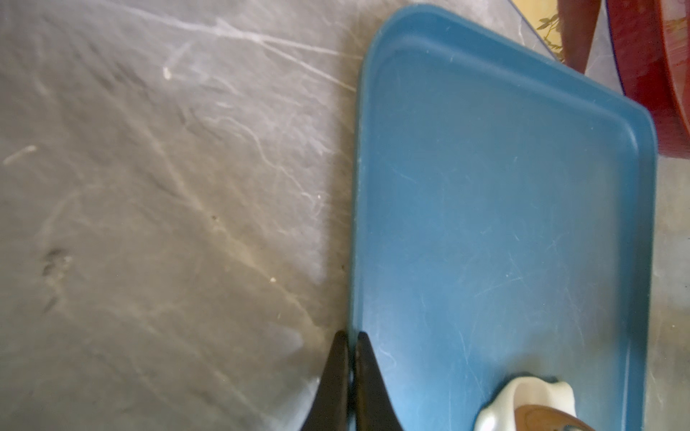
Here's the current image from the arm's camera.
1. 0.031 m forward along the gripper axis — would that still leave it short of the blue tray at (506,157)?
yes
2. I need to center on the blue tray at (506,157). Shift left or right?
right
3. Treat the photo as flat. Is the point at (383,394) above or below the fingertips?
below
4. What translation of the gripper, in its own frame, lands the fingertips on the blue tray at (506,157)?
0.087 m to the right; 0.052 m up; 0.067 m forward
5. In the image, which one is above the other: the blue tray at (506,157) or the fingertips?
the blue tray at (506,157)
